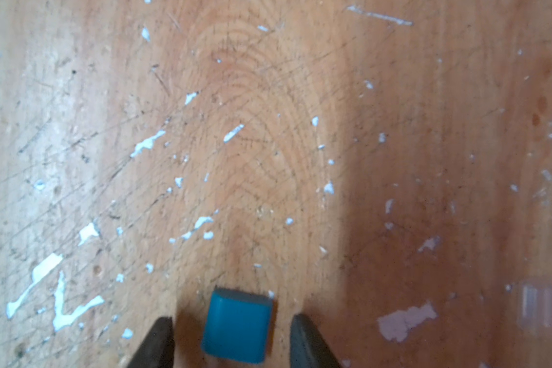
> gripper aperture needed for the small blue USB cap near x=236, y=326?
about 2.0 centimetres
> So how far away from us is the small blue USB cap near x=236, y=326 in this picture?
about 9.8 centimetres
